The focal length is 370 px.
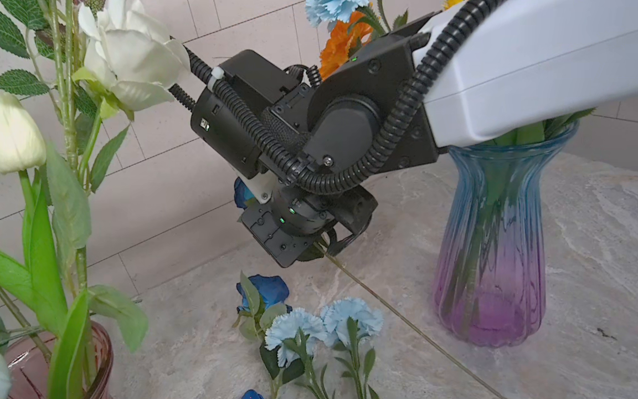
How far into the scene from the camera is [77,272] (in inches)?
8.26

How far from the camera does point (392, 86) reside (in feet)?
0.655

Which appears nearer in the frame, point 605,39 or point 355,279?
point 605,39

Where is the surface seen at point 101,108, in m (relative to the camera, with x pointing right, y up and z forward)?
(-0.136, 0.053, 0.214)

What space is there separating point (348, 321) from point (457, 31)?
12.85 inches

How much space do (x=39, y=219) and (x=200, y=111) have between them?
12.1 cm

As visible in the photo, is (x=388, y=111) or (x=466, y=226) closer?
(x=388, y=111)

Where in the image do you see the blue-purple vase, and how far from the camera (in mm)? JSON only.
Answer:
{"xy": [488, 258], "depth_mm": 384}

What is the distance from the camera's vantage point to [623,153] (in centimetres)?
65.5

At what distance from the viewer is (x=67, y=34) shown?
0.194 meters

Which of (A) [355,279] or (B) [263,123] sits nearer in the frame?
(B) [263,123]

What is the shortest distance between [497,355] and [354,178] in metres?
0.295

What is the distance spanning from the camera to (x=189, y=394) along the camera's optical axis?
16.09 inches

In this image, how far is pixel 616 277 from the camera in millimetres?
463

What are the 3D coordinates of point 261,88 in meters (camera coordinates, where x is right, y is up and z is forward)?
(-0.041, 0.070, 0.251)

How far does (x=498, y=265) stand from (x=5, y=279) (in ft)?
1.310

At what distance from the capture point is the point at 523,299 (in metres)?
0.391

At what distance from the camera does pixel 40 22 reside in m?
0.198
